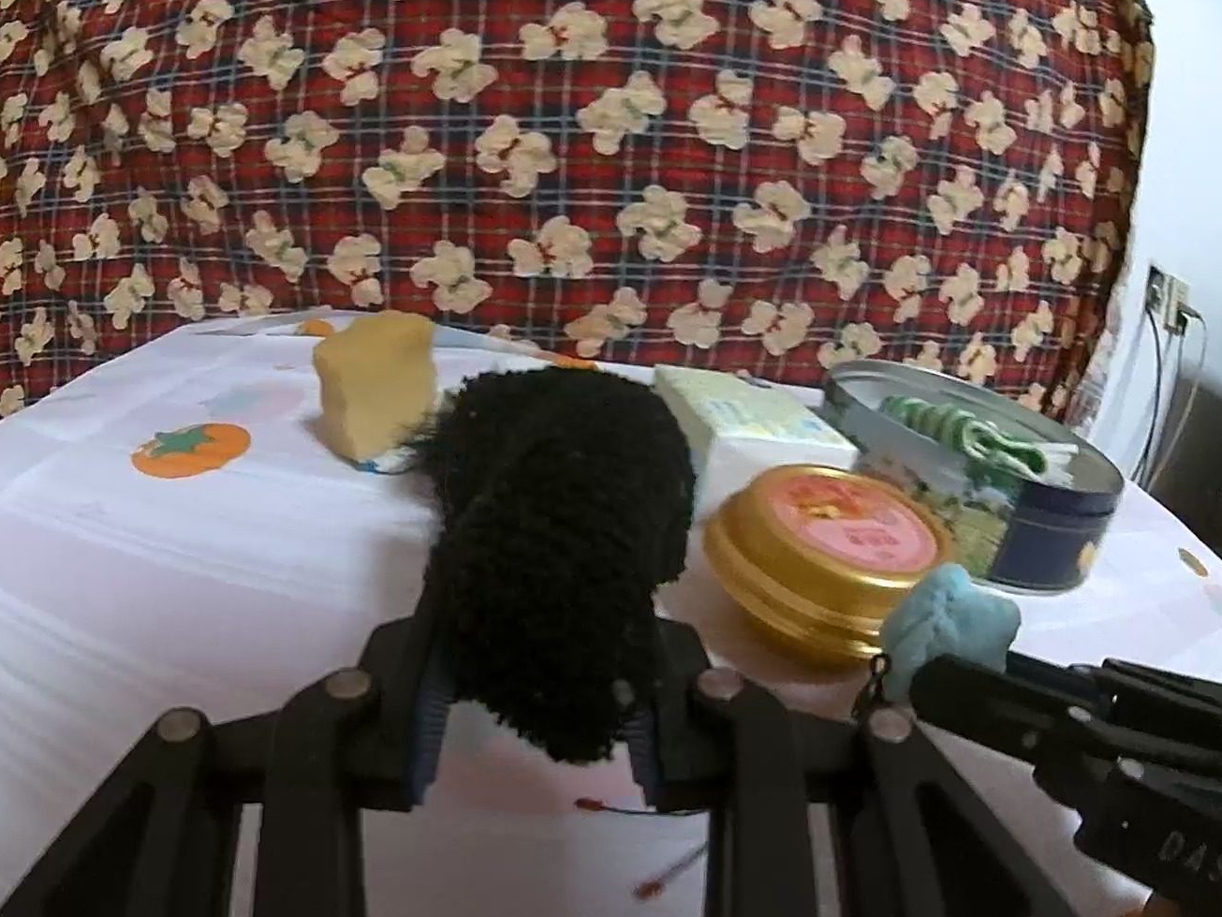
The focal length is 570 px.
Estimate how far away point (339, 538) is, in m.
0.26
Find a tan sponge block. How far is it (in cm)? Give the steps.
Pixel: (375, 369)
Endpoints: (370, 315), (384, 450)
Size in the image = √((384 - 370)² + (450 - 315)²) = 136 px
Actual size ≈ 7.6 cm
Distance from the camera = focal length · actual size / size in the image = 570 · 7.6 / 136 = 31.9 cm
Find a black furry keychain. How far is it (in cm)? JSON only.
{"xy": [562, 479], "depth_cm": 9.7}
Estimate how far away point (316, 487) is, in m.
0.30
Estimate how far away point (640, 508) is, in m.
0.10
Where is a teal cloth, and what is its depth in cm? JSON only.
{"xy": [948, 613], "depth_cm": 12.0}
